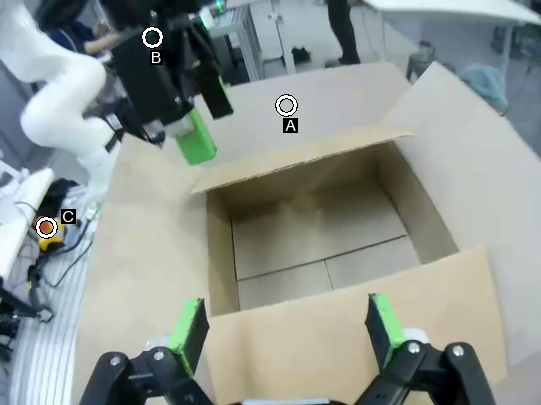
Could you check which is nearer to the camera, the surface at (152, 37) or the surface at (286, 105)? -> surface at (152, 37)
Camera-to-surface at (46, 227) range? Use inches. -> 27.6
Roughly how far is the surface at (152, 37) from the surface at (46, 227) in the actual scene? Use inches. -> 31.4
